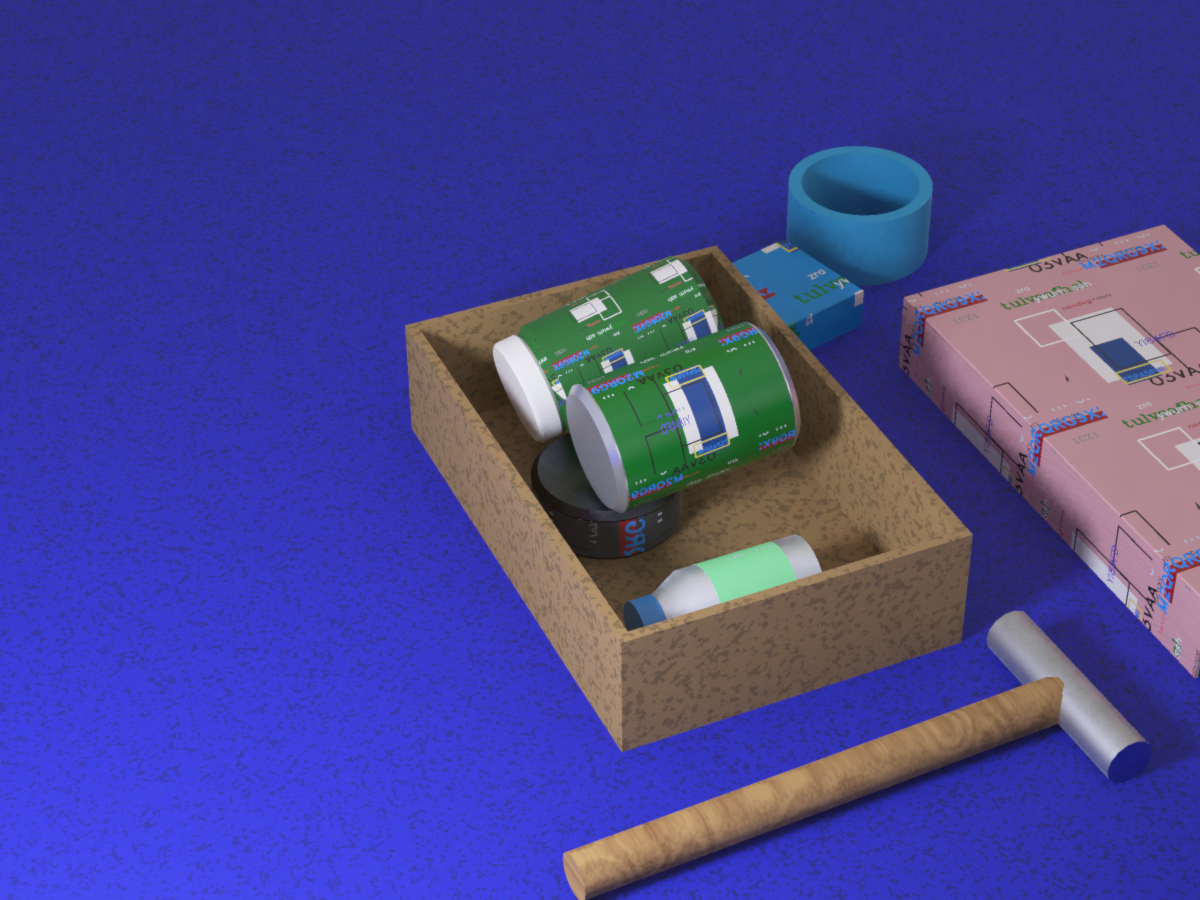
What is the distance between the camera and the surface at 752,830 in centimeters? Digits only. -> 125
Pick the farther one: the can seen at 683,416 or the surface at 69,345. -> surface at 69,345
How far do you reckon the jar seen at 601,339 is from the surface at 588,259 in centimeters? Digits only. -> 23
What distance separates the hammer seen at 880,764 from the camera in centimeters? Digits only. -> 128
distance from camera to the jar seen at 601,339 in centimeters? Digits only. -> 145
depth of the surface at 588,259
Use centimeters. Digits only. -> 168
